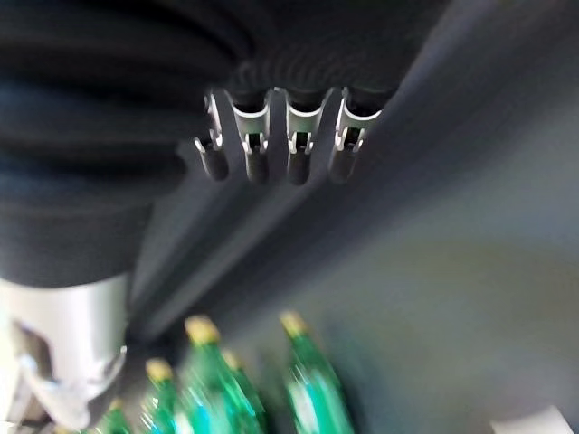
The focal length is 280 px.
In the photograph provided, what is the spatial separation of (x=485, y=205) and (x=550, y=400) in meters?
0.102

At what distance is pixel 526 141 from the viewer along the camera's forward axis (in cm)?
15.0

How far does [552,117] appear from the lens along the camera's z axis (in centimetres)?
14.3

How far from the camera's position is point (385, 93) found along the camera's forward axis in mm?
92

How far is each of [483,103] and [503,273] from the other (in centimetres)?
9.7

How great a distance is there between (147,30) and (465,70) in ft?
0.614

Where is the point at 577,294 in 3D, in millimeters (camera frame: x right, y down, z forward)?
(144, 30, 134)

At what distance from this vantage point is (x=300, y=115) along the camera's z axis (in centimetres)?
12.6

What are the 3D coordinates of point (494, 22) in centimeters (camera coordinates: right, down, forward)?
(11.5, -11.0, 14.9)

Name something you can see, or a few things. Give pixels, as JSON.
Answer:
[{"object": "green bottles", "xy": [308, 390]}]

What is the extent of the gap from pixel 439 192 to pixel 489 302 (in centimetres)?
6.9

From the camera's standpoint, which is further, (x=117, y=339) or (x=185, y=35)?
(x=117, y=339)

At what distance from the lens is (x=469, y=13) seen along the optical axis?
0.495ft

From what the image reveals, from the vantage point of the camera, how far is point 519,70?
0.494 feet

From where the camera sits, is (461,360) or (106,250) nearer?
(106,250)

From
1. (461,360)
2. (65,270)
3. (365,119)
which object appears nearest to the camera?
(65,270)

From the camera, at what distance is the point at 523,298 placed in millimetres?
148

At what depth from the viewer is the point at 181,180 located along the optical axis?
0.072 m
